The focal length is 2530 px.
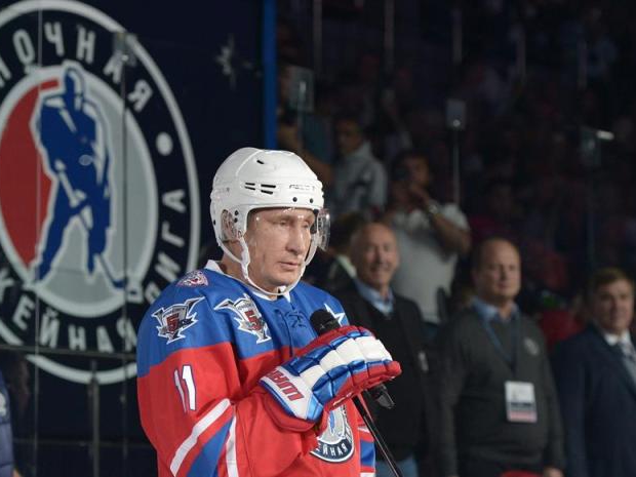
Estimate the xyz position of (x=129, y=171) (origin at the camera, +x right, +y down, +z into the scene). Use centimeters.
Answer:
(-60, -21, 800)

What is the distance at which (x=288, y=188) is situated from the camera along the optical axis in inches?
206

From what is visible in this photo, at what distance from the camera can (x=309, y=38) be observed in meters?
10.9

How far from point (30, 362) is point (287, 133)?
2459 millimetres

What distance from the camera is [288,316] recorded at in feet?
17.2

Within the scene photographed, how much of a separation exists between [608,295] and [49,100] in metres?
2.78

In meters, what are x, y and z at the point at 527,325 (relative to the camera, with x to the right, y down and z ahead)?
(0.76, 0.32, 9.20)

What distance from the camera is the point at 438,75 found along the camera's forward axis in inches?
482

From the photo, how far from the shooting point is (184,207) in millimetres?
8391

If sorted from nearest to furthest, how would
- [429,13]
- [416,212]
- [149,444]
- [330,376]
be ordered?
[330,376], [149,444], [416,212], [429,13]

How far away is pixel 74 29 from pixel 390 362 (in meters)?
3.15

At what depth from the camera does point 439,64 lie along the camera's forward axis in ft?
40.4

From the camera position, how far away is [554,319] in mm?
10992

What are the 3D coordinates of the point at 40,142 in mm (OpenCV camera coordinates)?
(-820, -285, 7463)

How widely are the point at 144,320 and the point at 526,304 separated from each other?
20.0ft

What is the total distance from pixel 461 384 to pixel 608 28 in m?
5.45

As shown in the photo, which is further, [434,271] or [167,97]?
[434,271]

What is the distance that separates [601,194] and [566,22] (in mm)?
2372

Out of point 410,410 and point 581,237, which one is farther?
point 581,237

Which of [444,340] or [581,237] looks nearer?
[444,340]

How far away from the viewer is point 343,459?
509cm

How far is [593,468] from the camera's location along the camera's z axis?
30.4 ft

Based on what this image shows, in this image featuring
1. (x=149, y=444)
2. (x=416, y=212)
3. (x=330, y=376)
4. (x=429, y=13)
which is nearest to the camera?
(x=330, y=376)
